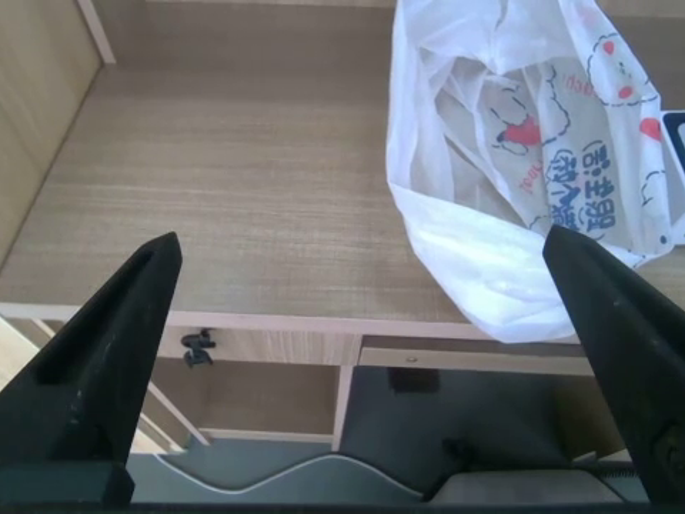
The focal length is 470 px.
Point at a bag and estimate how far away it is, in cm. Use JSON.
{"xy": [531, 157], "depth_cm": 49.0}
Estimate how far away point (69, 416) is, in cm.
7.6
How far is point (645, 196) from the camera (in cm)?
36.8
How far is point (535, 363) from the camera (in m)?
0.495
